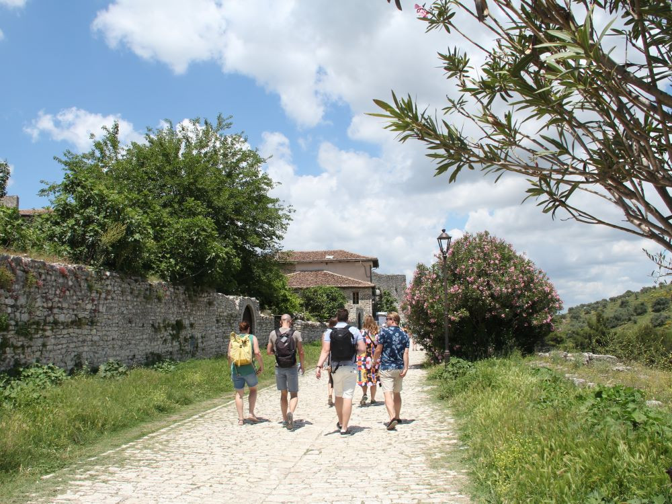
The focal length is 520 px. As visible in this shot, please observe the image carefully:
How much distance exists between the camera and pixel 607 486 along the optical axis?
13.2 feet

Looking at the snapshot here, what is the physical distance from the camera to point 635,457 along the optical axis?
4.28 meters

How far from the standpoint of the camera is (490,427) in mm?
6453

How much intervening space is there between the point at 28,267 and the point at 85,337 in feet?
8.47

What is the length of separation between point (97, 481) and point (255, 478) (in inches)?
62.4

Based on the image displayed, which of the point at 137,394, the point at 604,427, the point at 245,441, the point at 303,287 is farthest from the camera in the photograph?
the point at 303,287

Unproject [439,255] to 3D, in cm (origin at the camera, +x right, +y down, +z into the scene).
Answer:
(350, 13, 1780)

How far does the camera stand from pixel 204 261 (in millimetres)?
18625

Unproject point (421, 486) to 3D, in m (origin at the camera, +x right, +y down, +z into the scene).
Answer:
(0.83, 2.29, 5.12)

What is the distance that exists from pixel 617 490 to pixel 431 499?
1.53m

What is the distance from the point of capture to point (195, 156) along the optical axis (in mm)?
24969

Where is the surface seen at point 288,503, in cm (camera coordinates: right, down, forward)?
(-42, 225, 469)

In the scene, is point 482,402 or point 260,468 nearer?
point 260,468

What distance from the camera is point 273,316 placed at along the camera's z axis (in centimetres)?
2984

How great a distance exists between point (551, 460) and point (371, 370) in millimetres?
5928

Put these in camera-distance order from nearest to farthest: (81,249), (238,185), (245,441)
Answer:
(245,441)
(81,249)
(238,185)

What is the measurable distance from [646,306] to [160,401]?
3855 centimetres

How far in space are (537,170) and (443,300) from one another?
578 inches

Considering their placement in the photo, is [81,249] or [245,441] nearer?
[245,441]

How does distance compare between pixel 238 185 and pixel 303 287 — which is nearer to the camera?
pixel 238 185

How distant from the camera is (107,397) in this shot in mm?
8945

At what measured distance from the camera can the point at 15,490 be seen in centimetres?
500

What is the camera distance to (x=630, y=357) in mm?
14906
